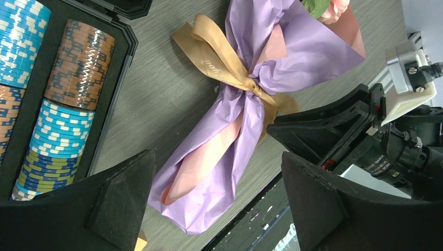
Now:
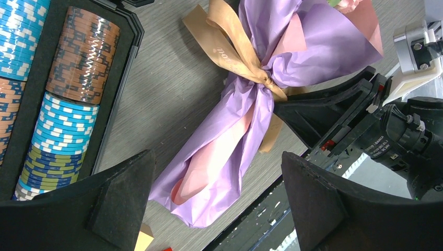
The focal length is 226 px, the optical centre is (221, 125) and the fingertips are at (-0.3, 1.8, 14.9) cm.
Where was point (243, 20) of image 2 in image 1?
[230, 33]
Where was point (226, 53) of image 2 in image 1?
[213, 64]
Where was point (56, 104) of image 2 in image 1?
[54, 110]
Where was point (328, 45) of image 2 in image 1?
[311, 52]
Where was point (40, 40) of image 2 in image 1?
[40, 50]
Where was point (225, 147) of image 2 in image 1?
[215, 152]
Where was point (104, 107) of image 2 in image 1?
[99, 113]
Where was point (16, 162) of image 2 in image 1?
[14, 166]
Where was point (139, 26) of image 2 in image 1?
[133, 37]
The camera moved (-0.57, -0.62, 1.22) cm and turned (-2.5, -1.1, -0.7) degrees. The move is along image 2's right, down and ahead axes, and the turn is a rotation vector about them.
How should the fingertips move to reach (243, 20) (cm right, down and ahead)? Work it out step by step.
Match in image 1: (230, 33)
Lens distortion: small
With the camera's turn undone = (230, 33) rotated by (2.5, 1.1, 0.7) degrees = (236, 21)
Parallax in x = 236 - 243 = -7 px, too small to triangulate
Depth by eye: about 26.7 cm
Right of the camera: about 2.6 cm
Down from the camera: about -12.6 cm
From the fingertips = (right, down, depth) - fingertips = (2.6, -12.6, 26.7) - (-0.3, 1.8, 14.9) = (2.9, -14.4, 11.8) cm
Between the fingers? no
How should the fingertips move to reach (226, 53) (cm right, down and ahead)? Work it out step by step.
Match in image 1: (213, 64)
Lens distortion: small
With the camera's turn undone = (213, 64) rotated by (2.5, 1.1, 0.7) degrees = (218, 53)
Parallax in x = 218 - 226 = -8 px, too small to triangulate
Depth by eye: about 24.3 cm
Right of the camera = (x - centre x) * depth / focal length = (226 - 221) * 24.3 / 226 = 0.5 cm
Down from the camera = (y - centre y) * depth / focal length = (53 - 125) * 24.3 / 226 = -7.7 cm
From the fingertips = (right, down, depth) - fingertips = (0.5, -7.7, 24.3) - (-0.3, 1.8, 14.9) = (0.8, -9.5, 9.4) cm
Between the fingers? no
